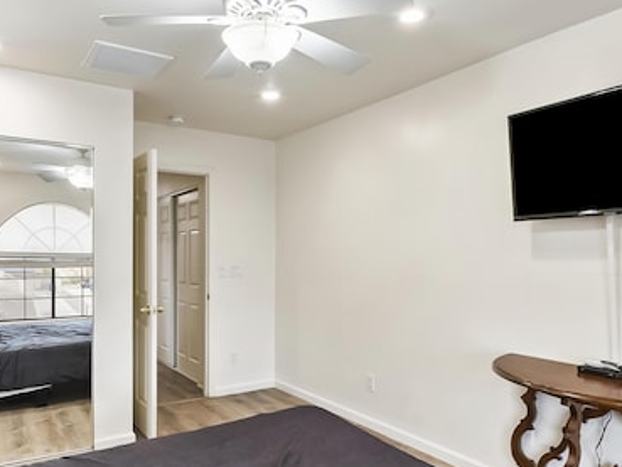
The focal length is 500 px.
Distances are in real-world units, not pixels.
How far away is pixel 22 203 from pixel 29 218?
11 centimetres

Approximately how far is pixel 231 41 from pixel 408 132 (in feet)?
6.57

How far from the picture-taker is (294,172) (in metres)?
4.90

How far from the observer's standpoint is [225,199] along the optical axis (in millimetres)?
4870

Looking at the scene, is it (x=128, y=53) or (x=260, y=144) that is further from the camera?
(x=260, y=144)

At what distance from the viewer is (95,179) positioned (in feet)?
11.0

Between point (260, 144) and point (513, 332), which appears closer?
point (513, 332)

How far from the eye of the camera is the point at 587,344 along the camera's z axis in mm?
2609

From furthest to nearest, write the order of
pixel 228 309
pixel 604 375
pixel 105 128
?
pixel 228 309
pixel 105 128
pixel 604 375

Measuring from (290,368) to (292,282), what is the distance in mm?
852

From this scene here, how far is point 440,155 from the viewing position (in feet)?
11.2

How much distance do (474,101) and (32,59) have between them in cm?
270

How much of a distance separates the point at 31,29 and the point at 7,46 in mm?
314

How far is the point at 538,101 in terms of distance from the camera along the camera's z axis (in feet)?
9.45

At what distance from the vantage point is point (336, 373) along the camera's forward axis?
4.30m

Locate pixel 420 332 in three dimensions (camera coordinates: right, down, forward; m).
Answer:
(0.76, 0.70, 3.52)

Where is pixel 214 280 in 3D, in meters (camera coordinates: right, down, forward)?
(-0.94, 0.46, 4.79)

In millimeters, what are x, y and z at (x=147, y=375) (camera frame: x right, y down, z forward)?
(-1196, 1035, 3544)

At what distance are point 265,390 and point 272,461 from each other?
10.7ft

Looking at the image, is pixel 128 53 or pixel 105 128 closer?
pixel 128 53

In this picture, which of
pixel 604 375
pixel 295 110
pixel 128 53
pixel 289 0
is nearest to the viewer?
pixel 289 0

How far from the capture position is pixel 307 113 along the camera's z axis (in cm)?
422

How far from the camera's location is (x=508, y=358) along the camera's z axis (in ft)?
9.11
